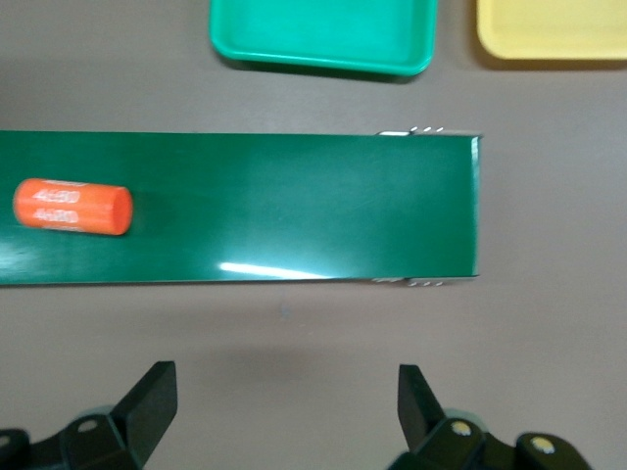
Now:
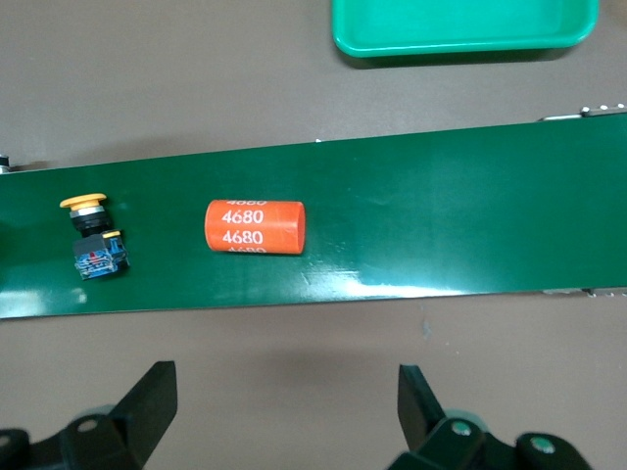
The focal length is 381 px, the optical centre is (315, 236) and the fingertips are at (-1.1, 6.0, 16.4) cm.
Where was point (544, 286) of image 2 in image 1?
[361, 274]
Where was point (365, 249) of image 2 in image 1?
[187, 234]
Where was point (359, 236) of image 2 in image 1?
[181, 222]
